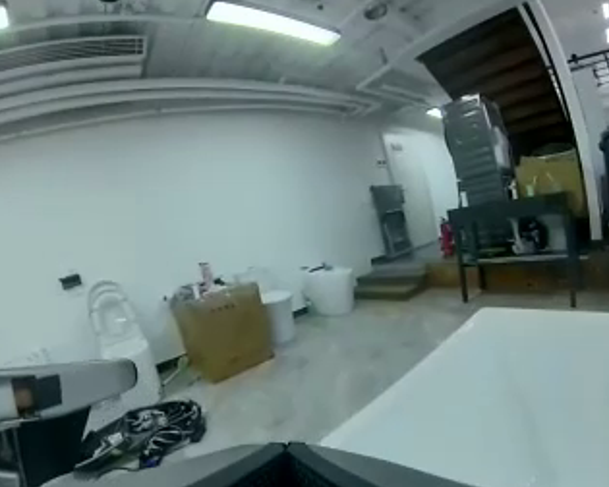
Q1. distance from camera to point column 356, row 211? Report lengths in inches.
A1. 149.2 inches.

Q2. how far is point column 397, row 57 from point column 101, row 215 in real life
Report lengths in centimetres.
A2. 317.5 centimetres.

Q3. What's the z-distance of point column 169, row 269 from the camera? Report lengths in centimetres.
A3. 242.8 centimetres.

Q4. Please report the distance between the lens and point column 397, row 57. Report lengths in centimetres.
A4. 282.1 centimetres.

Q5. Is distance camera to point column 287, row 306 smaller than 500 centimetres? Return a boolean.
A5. True

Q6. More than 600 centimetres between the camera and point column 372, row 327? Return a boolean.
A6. False

